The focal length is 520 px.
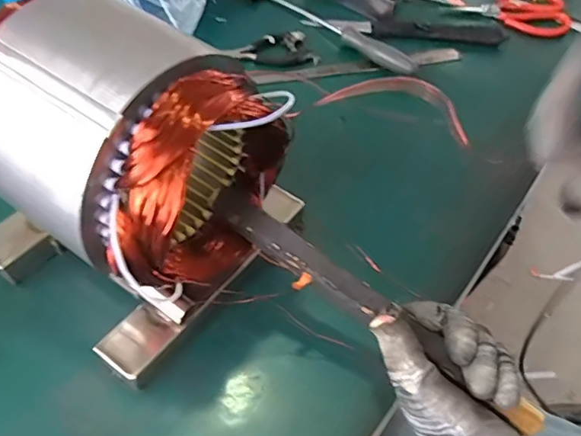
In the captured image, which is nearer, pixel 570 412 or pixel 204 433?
pixel 204 433

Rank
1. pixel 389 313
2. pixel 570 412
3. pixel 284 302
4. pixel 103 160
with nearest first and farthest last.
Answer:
pixel 103 160 → pixel 389 313 → pixel 284 302 → pixel 570 412

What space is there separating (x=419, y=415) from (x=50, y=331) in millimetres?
275

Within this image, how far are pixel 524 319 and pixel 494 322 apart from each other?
62 millimetres

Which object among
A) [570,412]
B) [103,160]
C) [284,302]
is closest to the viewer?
[103,160]

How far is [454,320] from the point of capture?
33.9 centimetres

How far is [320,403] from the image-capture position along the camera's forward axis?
0.370 metres

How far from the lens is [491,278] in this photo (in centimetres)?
128.6

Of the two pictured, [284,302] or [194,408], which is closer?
[194,408]

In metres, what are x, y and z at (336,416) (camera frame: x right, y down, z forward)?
(0.034, 0.143, 0.365)

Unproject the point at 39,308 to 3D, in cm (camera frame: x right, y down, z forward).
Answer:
(-19.2, 7.0, 40.3)

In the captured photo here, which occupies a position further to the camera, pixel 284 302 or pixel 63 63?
pixel 284 302

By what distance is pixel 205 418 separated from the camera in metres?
0.363

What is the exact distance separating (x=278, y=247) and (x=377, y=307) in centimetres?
7.8

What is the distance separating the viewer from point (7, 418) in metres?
0.356

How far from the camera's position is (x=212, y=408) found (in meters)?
0.369

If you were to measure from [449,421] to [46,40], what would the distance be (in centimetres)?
31.9

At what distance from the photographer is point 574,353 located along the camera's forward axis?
1.169 m

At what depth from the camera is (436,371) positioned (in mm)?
318

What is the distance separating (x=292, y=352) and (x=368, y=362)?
0.058 metres

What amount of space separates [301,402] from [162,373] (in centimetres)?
10.4

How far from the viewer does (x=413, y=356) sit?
32.0 cm

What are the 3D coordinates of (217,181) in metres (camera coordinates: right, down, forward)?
(-0.054, -0.026, 0.391)
